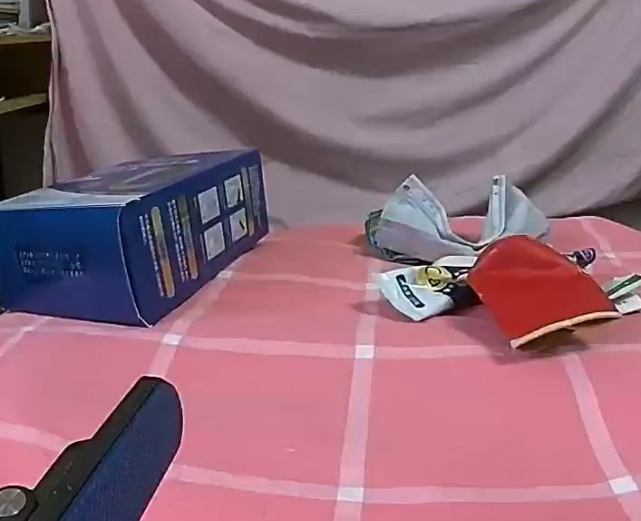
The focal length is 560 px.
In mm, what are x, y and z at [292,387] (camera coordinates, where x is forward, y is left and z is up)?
(263, 14, -61)

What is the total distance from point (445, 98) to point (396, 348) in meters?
0.968

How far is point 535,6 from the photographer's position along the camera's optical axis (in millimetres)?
1054

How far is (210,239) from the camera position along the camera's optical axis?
380 mm

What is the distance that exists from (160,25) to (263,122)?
1.040 ft

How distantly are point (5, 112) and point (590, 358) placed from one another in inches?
42.94

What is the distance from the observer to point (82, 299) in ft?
1.049

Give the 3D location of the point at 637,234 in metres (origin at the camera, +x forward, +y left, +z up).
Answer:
(0.484, -0.311, 0.023)

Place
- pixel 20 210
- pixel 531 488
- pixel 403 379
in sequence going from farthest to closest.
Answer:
pixel 20 210 → pixel 403 379 → pixel 531 488

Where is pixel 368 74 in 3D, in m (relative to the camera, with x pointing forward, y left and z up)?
(1.150, -0.097, 0.398)

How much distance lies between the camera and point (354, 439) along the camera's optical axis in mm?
226

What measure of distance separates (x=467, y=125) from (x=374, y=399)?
1.018 m

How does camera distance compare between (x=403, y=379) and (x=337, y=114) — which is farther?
(x=337, y=114)

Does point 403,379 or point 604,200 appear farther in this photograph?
point 604,200

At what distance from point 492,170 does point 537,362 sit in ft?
3.245

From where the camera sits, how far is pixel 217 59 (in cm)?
112.3

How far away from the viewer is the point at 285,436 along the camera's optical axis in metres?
0.229

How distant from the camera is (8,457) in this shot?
0.206 metres

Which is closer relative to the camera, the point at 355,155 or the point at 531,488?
the point at 531,488

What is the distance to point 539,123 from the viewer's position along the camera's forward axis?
1.142 metres

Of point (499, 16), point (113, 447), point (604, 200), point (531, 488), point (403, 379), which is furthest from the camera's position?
point (604, 200)

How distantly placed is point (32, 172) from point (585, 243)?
52.87 inches

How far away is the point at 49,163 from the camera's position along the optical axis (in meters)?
1.119
